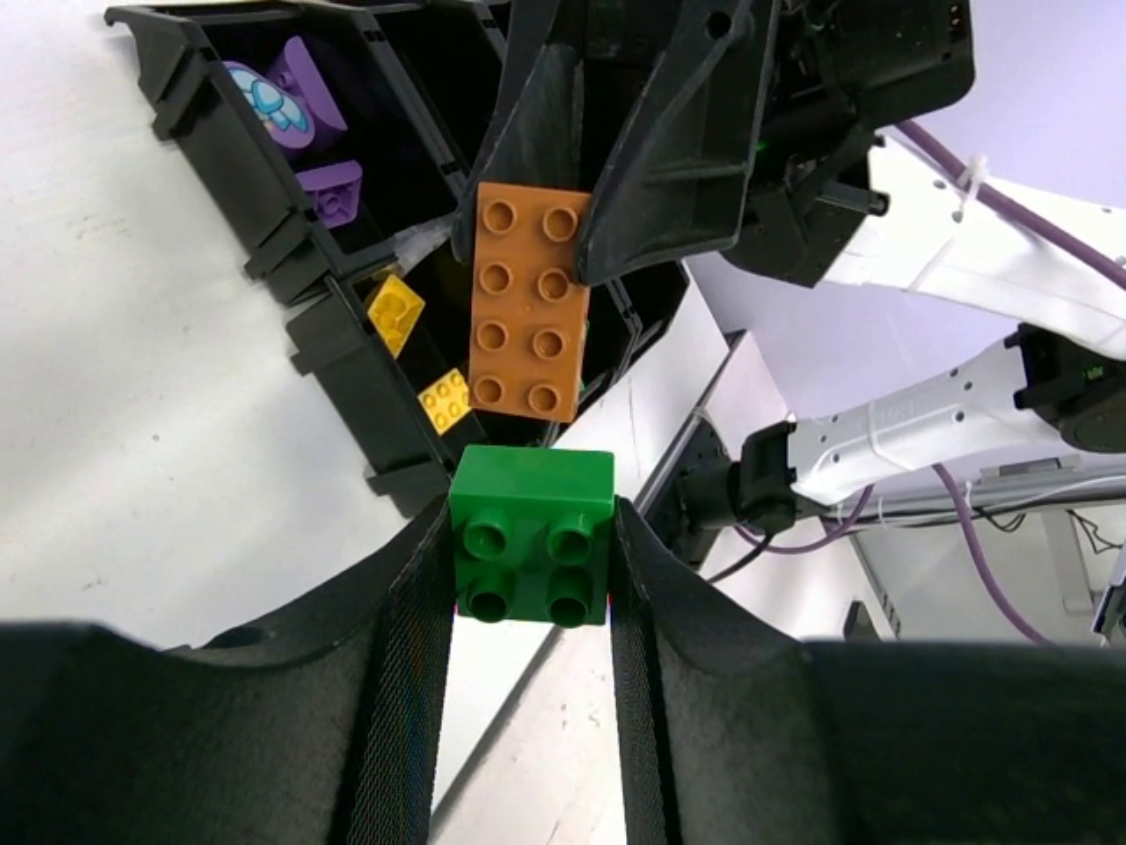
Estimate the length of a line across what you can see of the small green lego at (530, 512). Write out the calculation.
True span ≈ 3.5 cm
Endpoints: (523, 621), (535, 447)
Span in pixels = sqrt((535 - 523)^2 + (621 - 447)^2) = 174 px
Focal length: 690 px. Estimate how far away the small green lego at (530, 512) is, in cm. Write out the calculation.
Depth = focal length * true span / span in pixels = 690 * 3.5 / 174 = 13.9 cm
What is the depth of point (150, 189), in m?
0.38
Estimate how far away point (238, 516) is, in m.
0.38
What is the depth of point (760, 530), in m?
0.62
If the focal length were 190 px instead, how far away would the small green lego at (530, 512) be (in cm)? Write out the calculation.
Depth = focal length * true span / span in pixels = 190 * 3.5 / 174 = 3.8 cm
